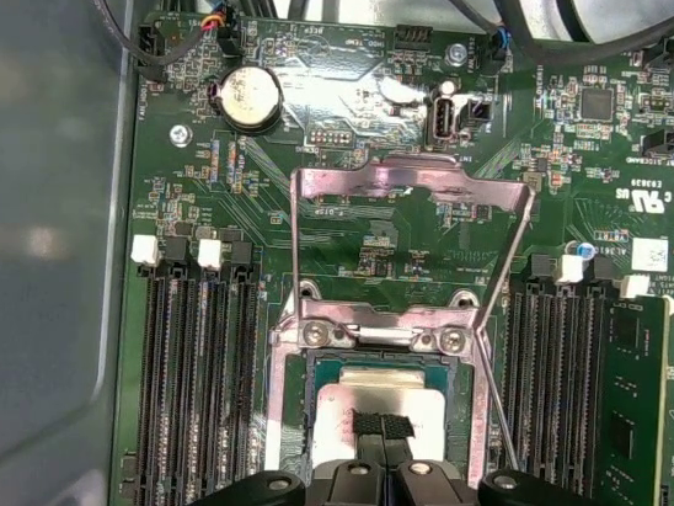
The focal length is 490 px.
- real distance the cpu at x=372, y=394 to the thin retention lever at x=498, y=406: 4.6 centimetres.
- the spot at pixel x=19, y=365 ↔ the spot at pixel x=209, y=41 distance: 11.9 centimetres.
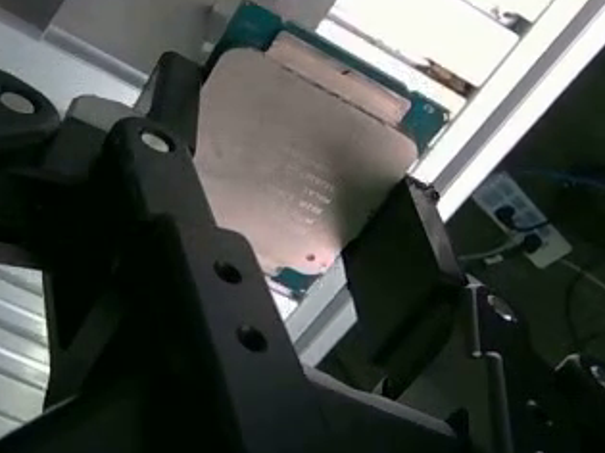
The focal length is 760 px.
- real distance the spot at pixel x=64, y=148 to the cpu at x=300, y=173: 5.3 centimetres.
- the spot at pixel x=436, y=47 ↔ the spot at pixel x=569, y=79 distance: 6.8 centimetres.
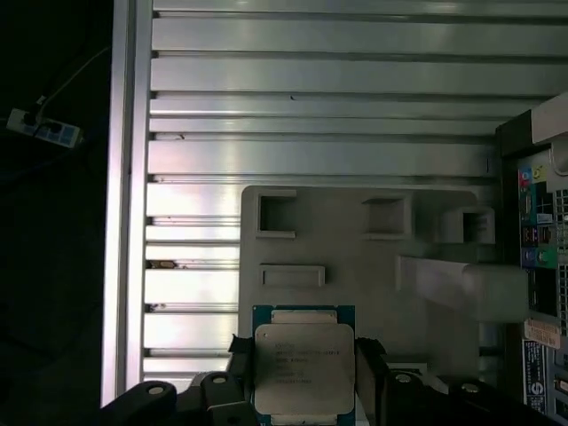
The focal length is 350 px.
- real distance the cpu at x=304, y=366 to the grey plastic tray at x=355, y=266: 17.8 centimetres.
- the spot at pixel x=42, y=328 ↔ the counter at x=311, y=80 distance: 120.3 centimetres.
